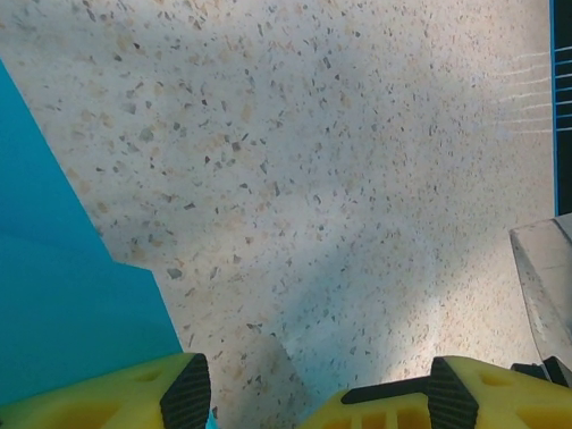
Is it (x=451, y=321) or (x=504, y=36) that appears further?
(x=504, y=36)

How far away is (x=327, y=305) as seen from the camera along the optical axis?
6.50 inches

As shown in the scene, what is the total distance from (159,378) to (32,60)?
67 mm

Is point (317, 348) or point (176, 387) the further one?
point (317, 348)

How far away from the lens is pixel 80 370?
0.261 ft

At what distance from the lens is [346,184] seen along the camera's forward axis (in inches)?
6.91

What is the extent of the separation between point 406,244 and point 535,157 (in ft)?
1.06

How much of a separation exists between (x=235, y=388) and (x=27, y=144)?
0.09 m

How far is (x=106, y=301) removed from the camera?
86 millimetres

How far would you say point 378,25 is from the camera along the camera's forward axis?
0.20 meters

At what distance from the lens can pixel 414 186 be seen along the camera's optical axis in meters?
0.22

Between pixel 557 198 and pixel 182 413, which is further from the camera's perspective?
pixel 557 198

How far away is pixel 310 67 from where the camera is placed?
15.8 centimetres

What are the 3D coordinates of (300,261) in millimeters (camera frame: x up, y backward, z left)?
(-16, -154, -5)

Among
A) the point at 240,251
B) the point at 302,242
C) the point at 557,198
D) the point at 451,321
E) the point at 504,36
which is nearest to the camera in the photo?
the point at 240,251

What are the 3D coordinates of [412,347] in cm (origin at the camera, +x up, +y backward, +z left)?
(-6.8, -22.1, -6.4)

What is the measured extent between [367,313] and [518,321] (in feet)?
0.92

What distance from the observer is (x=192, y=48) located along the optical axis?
0.391 ft

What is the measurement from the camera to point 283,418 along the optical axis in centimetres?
14.6

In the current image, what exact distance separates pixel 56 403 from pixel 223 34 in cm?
10.0

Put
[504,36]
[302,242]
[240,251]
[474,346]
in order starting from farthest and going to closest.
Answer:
[504,36]
[474,346]
[302,242]
[240,251]

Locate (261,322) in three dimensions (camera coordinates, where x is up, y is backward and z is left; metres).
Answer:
(-0.034, -0.139, 0.007)

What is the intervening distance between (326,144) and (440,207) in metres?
0.12
